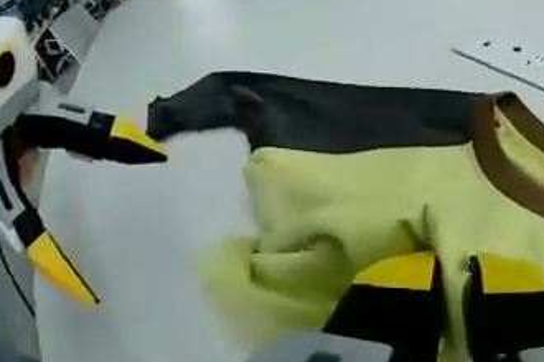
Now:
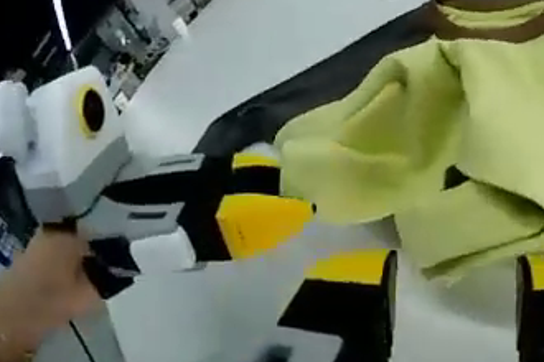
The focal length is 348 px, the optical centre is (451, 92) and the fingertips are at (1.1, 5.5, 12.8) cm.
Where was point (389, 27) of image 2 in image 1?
[433, 97]
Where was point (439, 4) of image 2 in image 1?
[497, 106]
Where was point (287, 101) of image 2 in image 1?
[290, 110]
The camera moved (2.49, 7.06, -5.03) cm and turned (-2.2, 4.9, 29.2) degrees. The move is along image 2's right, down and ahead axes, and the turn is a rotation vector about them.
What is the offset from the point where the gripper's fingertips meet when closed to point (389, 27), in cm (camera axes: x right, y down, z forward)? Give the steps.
Same point in image 1: (433, 97)
Lens distortion: small
Without the rotation = (433, 97) rotated by (2.2, -4.9, -29.2) degrees = (406, 100)
Parallax in y = 100 − 27 = 73 px
Pixels from centre = 100 − 92 = 8 px
Depth = (focal length × move down − pixels from centre × move ahead) / parallax = (348 × 7.06 − 8 × (-5.03)) / 73 = (2456.88 − (-40.24)) / 73 = 2497.12 / 73 = 34.2 cm
Right of the camera ≈ -6.2 cm
Down from the camera ≈ -6.5 cm
Offset = (right, down, depth) − fingertips = (-6.2, -6.5, 34.2) − (1.1, 5.5, 12.8) = (-7.3, -12.0, 21.4) cm
Between the fingers? no
